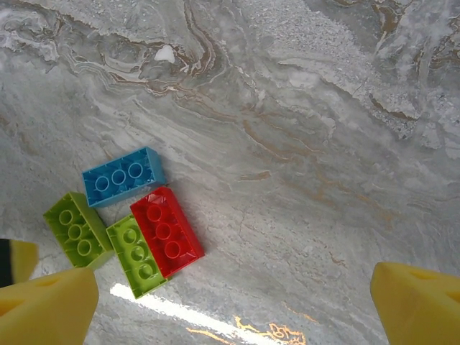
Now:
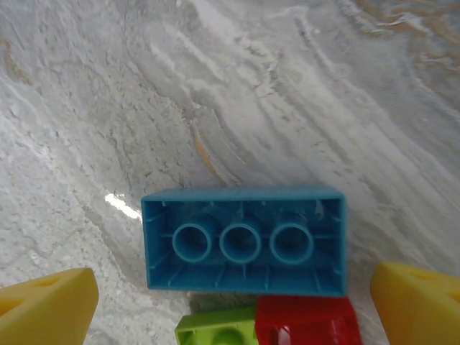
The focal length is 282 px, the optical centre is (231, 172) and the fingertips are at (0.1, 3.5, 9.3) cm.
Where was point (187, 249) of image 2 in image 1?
[101, 187]
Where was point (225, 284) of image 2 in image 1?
[115, 194]
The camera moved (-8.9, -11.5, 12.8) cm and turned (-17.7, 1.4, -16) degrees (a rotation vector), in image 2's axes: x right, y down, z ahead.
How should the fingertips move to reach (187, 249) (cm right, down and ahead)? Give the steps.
Same point in image 1: (101, 187)
Lens distortion: small
Corrected for the turn = (101, 187) rotated by (17.7, -1.4, 16) degrees = (99, 58)
Disparity in y = 58 - 249 = -191 px
Pixels from centre = 58 - 172 = -114 px
Depth = (focal length * move down - pixels from centre * move ahead) / disparity = (282 * (-11.5) - (-114) * 12.8) / (-191) = (-3243 - (-1459.2)) / (-191) = -1783.8 / (-191) = 9.3 cm
Right of the camera = (x - centre x) * depth / focal length = (187 - 231) * 9.3 / 282 = -1.5 cm
Down from the camera = (y - centre y) * depth / focal length = (249 - 172) * 9.3 / 282 = 2.5 cm
From the fingertips = (right, down, depth) - fingertips = (-1.5, 2.5, 9.3) - (0.1, 3.5, 9.3) = (-1.6, -1.0, 0.0) cm
Would the fingertips close on that exact spot? yes
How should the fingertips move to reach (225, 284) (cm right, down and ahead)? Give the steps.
Same point in image 1: (115, 194)
Lens distortion: small
Corrected for the turn = (115, 194) rotated by (17.7, -1.4, 16) degrees = (113, 70)
Disparity in y = 70 - 284 = -214 px
Pixels from centre = 70 - 172 = -102 px
Depth = (focal length * move down - pixels from centre * move ahead) / disparity = (282 * (-11.5) - (-102) * 12.8) / (-214) = (-3243 - (-1305.6)) / (-214) = -1937.4 / (-214) = 9.1 cm
Right of the camera = (x - centre x) * depth / focal length = (225 - 231) * 9.1 / 282 = -0.2 cm
Down from the camera = (y - centre y) * depth / focal length = (284 - 172) * 9.1 / 282 = 3.6 cm
From the fingertips = (right, down, depth) - fingertips = (-0.2, 3.6, 9.1) - (0.1, 3.5, 9.3) = (-0.3, 0.1, -0.2) cm
Would the fingertips close on that exact spot? yes
